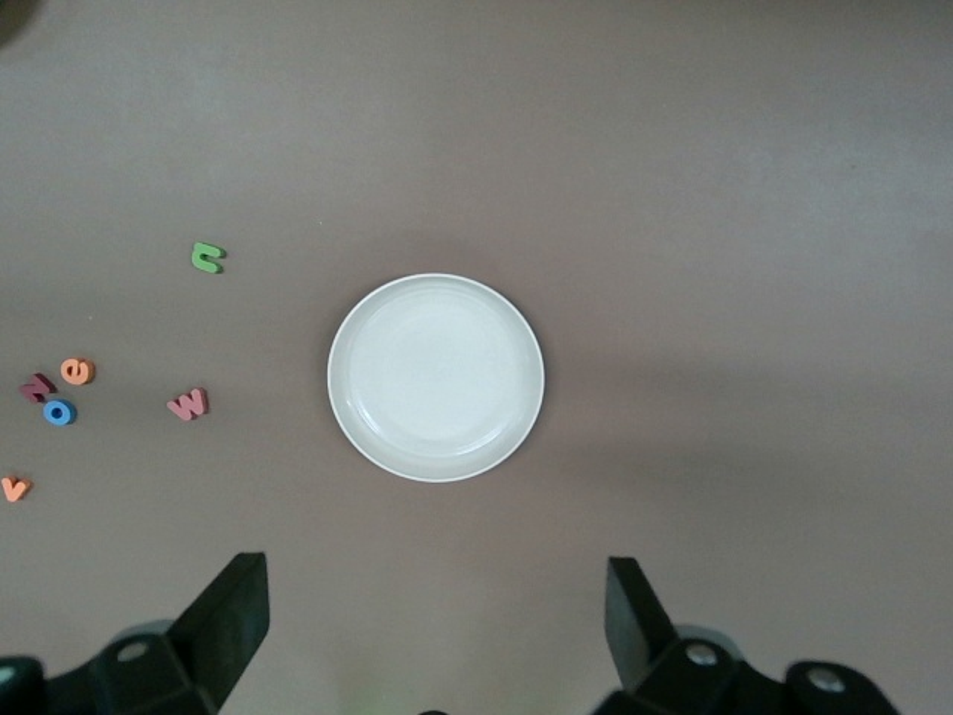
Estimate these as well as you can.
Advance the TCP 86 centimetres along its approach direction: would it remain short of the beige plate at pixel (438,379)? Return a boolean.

false

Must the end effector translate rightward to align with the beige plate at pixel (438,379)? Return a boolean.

false

